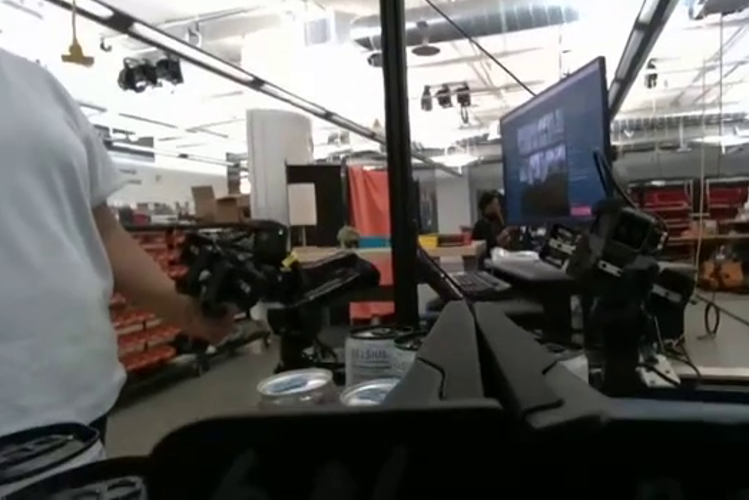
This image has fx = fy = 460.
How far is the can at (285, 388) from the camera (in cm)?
31.7
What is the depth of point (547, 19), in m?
3.78
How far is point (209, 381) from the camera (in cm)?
327.1
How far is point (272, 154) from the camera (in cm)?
418.0
